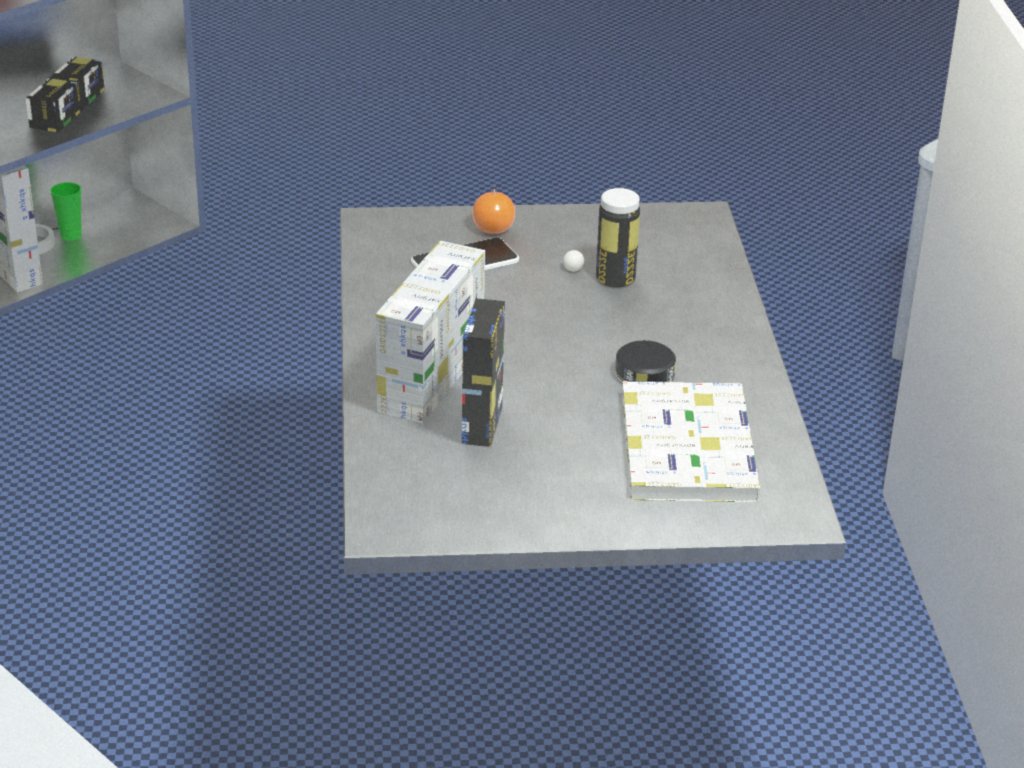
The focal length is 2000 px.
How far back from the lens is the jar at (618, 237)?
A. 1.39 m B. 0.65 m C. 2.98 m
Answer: C
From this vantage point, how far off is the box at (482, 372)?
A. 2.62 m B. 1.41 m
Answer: A
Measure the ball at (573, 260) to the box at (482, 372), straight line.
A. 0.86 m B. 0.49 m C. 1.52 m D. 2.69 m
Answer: B
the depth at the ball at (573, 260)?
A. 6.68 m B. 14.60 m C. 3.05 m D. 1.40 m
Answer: C
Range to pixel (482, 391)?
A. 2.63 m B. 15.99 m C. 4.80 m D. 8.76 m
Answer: A
